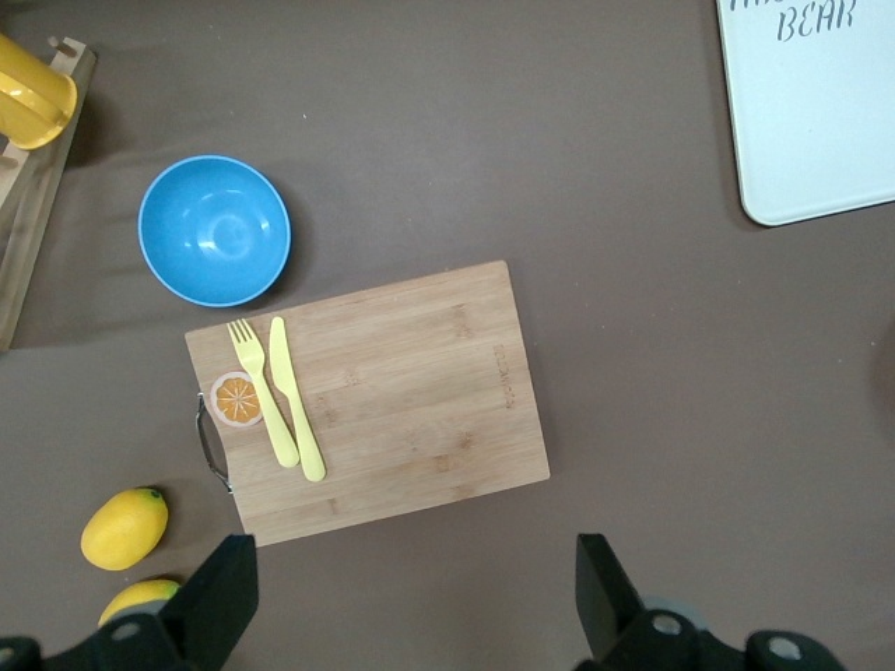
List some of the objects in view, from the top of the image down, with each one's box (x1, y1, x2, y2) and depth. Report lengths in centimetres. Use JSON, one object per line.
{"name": "white tray", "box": [717, 0, 895, 226], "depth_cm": 55.1}
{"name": "yellow mug", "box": [0, 35, 77, 150], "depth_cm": 42.8}
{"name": "wooden mug rack", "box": [0, 38, 96, 352], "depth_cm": 49.6}
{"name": "blue bowl", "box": [138, 155, 291, 308], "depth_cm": 52.4}
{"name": "wooden cutting board", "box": [186, 261, 550, 545], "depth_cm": 56.0}
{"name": "yellow knife", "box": [268, 316, 326, 482], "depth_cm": 55.9}
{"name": "yellow fork", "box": [227, 319, 299, 467], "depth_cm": 54.0}
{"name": "yellow lemon", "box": [81, 488, 168, 570], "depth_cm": 52.7}
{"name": "yellow lemon", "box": [98, 579, 179, 626], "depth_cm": 55.6}

